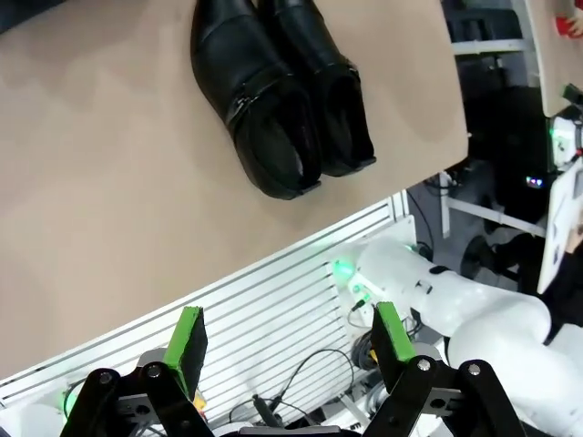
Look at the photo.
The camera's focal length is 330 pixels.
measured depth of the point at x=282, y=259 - 24.5 in
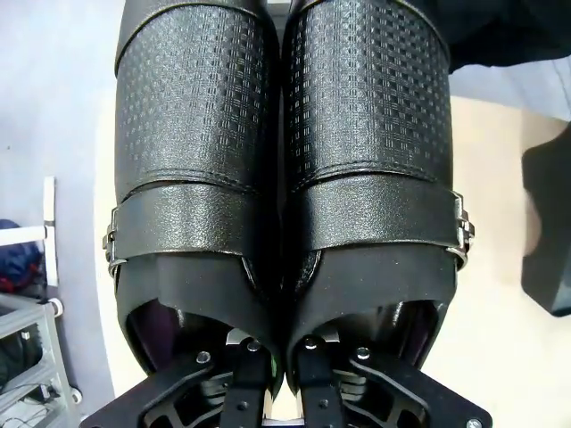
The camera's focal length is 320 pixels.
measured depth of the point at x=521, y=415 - 12.3 in
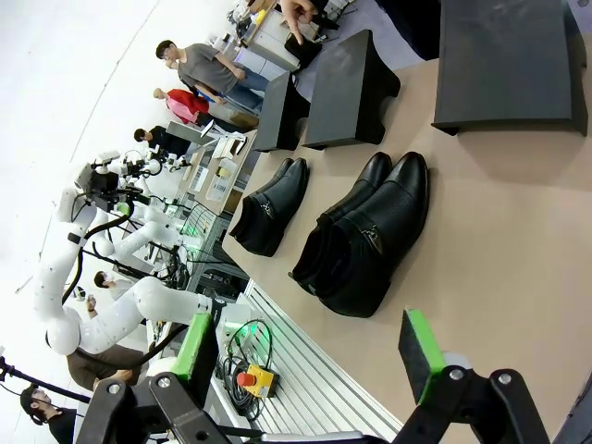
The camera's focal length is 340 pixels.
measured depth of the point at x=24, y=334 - 108.8 in
